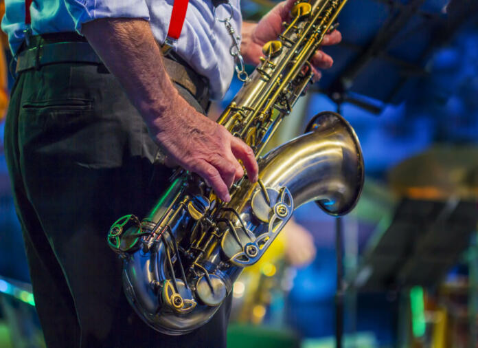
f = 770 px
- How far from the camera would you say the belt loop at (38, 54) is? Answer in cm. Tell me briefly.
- About 117.6 centimeters from the camera.
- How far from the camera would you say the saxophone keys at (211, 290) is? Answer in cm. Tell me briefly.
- About 114.2 centimeters from the camera.
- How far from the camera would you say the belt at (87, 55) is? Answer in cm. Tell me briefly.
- About 115.5 centimeters from the camera.
